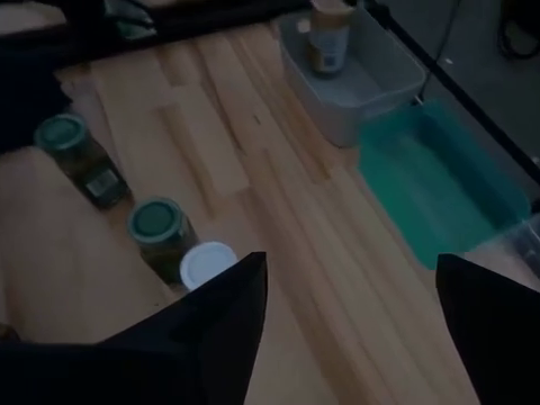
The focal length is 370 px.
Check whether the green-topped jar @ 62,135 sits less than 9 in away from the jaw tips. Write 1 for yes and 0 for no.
0
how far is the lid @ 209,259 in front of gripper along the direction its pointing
about 162 mm
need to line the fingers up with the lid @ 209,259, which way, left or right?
left
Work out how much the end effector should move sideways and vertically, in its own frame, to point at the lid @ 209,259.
101 mm left, 88 mm down
